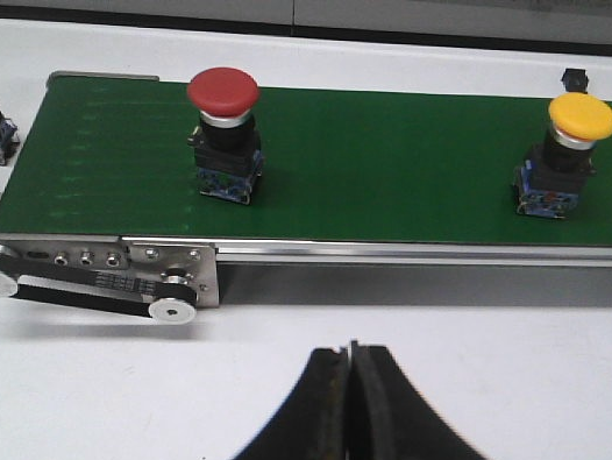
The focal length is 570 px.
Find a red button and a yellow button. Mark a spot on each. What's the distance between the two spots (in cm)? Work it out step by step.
Red button: pixel (222, 92), depth ~ 31.0 cm
Yellow button: pixel (584, 117), depth ~ 33.1 cm
Offset in the image plane ~ 20.5 cm
Depth offset = 33.1 - 31.0 = 2.1 cm
Distance = sqrt(offset in the image plane**2 + depth offset**2) = sqrt(20.5**2 + 2.1**2) = 20.6 cm
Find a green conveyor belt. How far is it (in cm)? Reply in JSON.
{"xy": [408, 168], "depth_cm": 39.3}
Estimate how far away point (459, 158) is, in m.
0.404
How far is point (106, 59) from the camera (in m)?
0.544
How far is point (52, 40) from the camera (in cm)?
55.5
